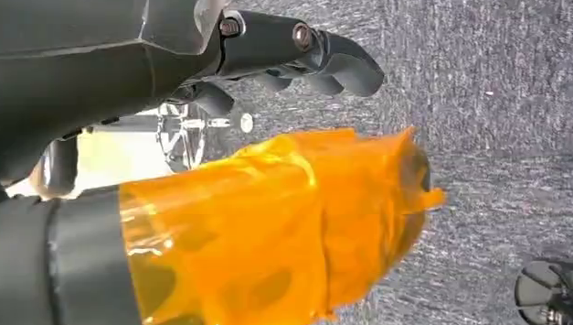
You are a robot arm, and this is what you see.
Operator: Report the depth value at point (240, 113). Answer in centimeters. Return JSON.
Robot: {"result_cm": 96.4}
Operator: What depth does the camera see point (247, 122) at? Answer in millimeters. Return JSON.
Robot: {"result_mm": 946}
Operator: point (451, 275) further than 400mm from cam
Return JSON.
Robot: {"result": true}
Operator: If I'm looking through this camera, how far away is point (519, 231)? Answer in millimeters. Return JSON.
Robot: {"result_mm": 540}
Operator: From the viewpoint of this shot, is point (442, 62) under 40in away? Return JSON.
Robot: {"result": true}
